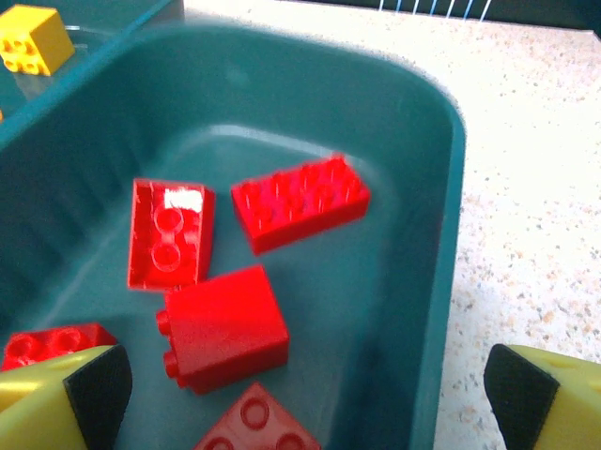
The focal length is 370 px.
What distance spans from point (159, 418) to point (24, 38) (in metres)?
0.271

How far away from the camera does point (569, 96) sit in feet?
1.008

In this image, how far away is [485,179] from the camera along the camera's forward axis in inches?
9.36

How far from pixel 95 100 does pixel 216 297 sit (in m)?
0.110

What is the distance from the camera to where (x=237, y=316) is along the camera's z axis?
136 millimetres

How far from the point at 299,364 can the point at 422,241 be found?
73 mm

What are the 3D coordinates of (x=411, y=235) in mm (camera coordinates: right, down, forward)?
(50, 3, 167)

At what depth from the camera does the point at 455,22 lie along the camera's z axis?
38.1 cm

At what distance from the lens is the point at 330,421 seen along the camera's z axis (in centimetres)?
14.3

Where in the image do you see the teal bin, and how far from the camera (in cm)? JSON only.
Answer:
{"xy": [441, 281], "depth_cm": 11.3}

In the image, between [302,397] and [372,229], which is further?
[372,229]

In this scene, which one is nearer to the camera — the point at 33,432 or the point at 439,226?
the point at 33,432

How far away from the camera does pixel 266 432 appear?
0.121m

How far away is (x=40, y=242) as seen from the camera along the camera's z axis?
0.158 m

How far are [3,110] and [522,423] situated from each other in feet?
1.069

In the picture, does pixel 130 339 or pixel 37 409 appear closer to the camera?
pixel 37 409

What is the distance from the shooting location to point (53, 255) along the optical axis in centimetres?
16.5

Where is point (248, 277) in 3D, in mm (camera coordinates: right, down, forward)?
(-21, 19, 145)
